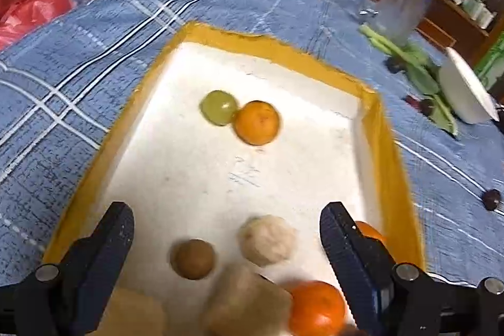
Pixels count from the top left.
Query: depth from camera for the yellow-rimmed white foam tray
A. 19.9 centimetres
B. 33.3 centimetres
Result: A. 19.9 centimetres
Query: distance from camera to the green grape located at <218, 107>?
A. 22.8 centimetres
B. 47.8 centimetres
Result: A. 22.8 centimetres
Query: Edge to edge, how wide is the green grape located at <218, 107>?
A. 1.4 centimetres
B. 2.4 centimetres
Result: B. 2.4 centimetres
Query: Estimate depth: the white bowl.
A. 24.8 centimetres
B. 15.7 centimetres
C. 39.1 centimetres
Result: C. 39.1 centimetres
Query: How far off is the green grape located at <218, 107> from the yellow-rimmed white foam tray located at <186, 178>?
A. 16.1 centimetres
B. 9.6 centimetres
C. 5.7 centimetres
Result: C. 5.7 centimetres
